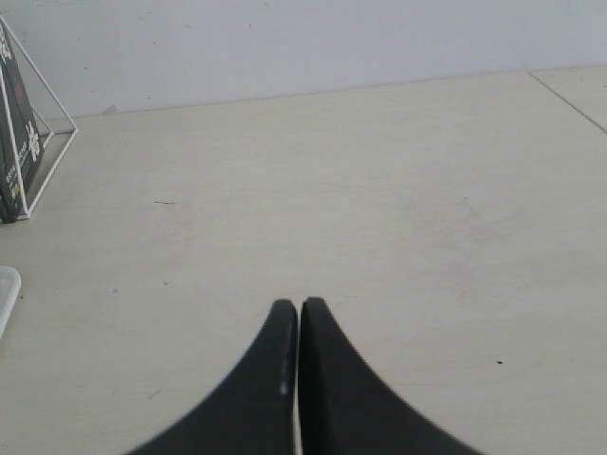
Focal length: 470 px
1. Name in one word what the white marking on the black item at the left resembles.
Flower
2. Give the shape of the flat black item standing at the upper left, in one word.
Rectangular
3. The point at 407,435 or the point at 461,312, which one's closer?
The point at 407,435
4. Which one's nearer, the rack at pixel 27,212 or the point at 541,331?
The point at 541,331
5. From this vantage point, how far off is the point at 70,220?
Roughly 18.0 inches
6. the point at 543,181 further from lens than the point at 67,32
Nope
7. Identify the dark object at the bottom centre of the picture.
It is the robot's gripper.
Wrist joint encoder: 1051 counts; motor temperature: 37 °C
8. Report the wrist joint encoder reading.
1051 counts
